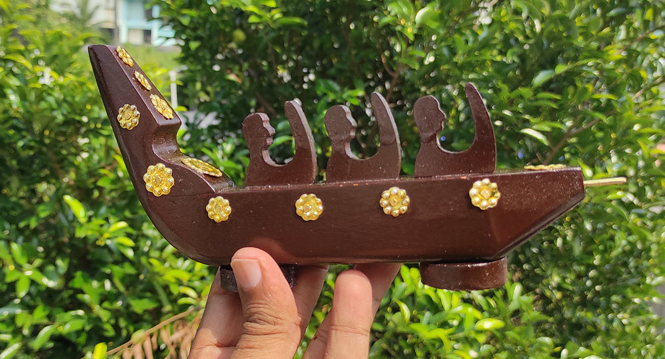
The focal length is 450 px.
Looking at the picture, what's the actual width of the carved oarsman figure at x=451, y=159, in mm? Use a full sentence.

To grasp the carved oarsman figure at x=451, y=159, the gripper must open about 31 millimeters.

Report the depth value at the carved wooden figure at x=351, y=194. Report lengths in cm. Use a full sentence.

Relative to the camera, the carved wooden figure at x=351, y=194 sits at a depth of 17.8 centimeters.

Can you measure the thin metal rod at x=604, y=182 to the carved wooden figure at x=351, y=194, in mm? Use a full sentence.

Measured point to point, the thin metal rod at x=604, y=182 and the carved wooden figure at x=351, y=194 are 96 millimeters apart.

